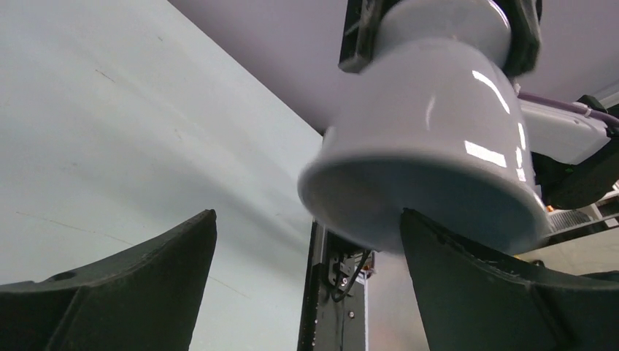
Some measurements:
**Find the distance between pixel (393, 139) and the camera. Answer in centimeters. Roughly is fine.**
9 cm.

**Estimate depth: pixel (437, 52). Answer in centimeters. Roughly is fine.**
13 cm.

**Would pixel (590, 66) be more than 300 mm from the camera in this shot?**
Yes.

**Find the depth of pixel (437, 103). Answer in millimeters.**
101 mm.

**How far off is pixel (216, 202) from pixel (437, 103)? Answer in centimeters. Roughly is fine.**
39 cm.

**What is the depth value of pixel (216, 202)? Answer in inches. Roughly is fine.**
18 in.

